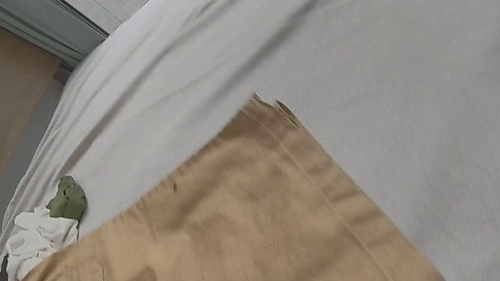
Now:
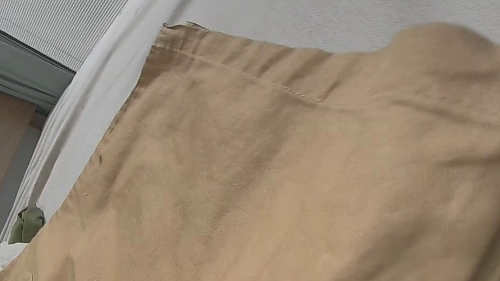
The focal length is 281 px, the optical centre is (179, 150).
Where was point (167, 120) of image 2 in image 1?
[248, 187]
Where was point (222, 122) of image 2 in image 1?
[300, 223]
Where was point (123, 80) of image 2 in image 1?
[189, 102]
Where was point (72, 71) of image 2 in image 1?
[104, 32]
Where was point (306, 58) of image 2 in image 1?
[366, 209]
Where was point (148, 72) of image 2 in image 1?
[232, 130]
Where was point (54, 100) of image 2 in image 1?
[80, 57]
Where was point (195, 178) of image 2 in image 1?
[275, 254]
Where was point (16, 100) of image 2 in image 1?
[43, 52]
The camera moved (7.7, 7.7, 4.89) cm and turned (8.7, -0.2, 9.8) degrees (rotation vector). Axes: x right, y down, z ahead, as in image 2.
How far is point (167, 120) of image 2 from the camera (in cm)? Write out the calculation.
Match in image 1: (248, 187)
Lens distortion: small
Without the rotation = (248, 187) rotated by (-8.7, 0.2, -9.8) degrees = (260, 219)
Parallax in y = 219 - 120 = 99 px
Pixels from centre = 219 - 150 = 69 px
Depth = (focal length * move down - pixels from centre * move ahead) / parallax = (281 * 7.7 - 69 * 4.89) / 99 = (2163.7 - 337.41) / 99 = 1826.29 / 99 = 18.4 cm
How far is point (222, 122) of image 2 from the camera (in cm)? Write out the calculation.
Match in image 1: (300, 223)
Lens distortion: too large to triangulate
Depth by eye: about 13.0 cm
